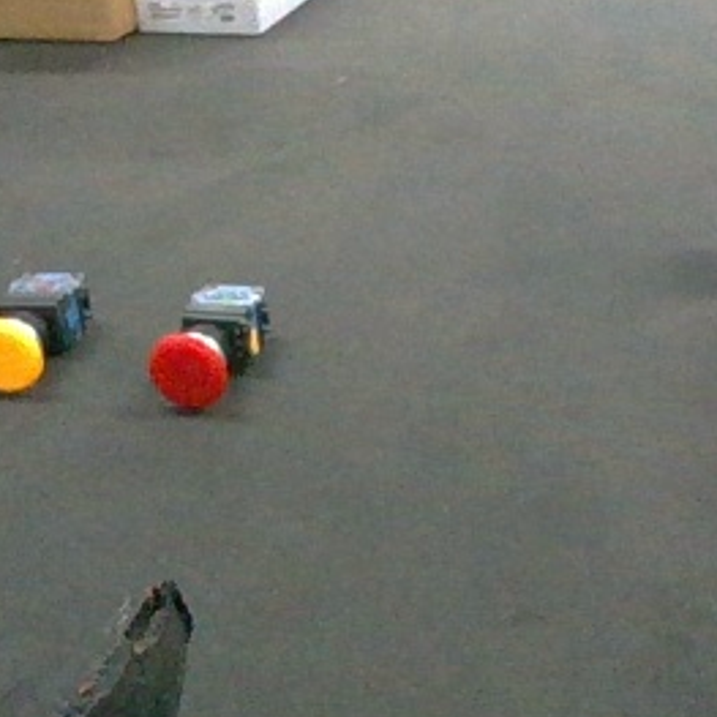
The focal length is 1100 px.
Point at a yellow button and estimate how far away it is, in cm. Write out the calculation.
Pixel: (4, 353)
Edges: (4, 317), (4, 391)
Span in the image = 391 − 317 = 74 px
Physical span ≈ 3.8 cm
Distance = focal length × physical span ÷ span in the image = 1100 × 3.8 ÷ 74 = 56.5 cm
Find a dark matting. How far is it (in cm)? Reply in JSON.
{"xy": [628, 576], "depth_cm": 44.3}
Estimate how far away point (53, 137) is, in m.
0.91
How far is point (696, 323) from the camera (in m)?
0.64
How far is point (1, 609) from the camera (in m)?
0.42
